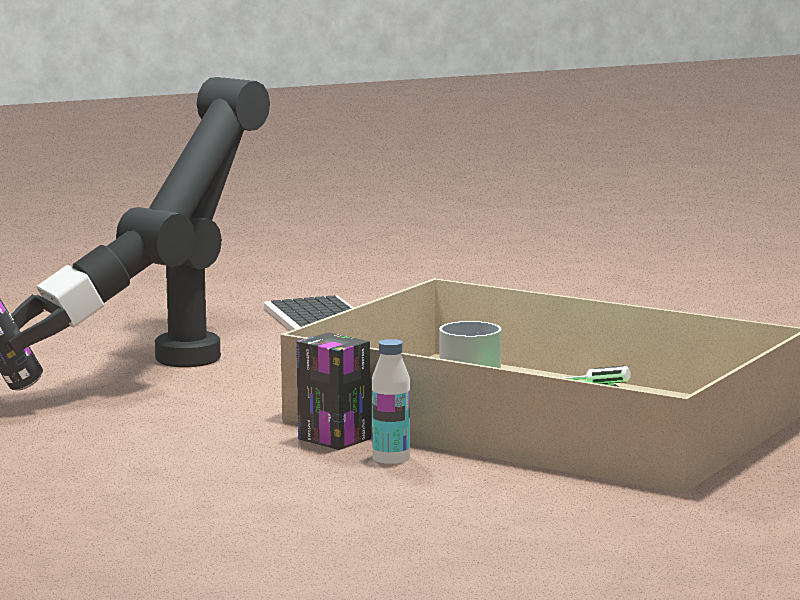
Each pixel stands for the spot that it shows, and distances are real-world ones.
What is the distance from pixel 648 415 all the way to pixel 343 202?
194.3 centimetres

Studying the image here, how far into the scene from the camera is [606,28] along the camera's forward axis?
660.9cm

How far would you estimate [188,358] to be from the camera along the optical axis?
303.4cm

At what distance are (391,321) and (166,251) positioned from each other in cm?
35.7

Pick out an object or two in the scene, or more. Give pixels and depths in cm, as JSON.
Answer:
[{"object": "bottle", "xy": [390, 405], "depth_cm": 256.5}]

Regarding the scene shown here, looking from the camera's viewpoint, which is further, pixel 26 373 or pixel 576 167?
pixel 576 167

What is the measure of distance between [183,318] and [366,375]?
1.576 ft

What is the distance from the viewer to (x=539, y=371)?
299.7 cm

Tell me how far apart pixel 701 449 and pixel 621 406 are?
0.113 metres

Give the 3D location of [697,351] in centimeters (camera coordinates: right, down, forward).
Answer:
(42.0, 7.3, 285.6)

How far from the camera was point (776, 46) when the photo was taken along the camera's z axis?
271.79 inches

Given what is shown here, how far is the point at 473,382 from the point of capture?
2595 mm

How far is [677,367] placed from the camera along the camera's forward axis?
2.878m

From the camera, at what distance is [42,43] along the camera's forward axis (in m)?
5.834

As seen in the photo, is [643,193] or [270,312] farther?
[643,193]

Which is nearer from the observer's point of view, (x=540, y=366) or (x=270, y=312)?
(x=540, y=366)

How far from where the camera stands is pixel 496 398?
2581mm

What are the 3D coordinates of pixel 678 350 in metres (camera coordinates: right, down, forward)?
(0.395, 0.072, 2.872)
